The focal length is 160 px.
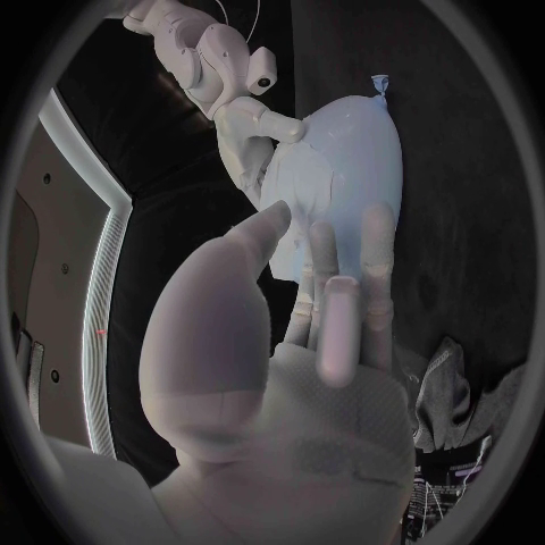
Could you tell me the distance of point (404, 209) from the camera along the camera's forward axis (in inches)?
5.39

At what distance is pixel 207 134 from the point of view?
779 mm

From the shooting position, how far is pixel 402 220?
0.143 meters

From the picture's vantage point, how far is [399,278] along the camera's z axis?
16.1 cm

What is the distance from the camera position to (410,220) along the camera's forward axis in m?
0.132
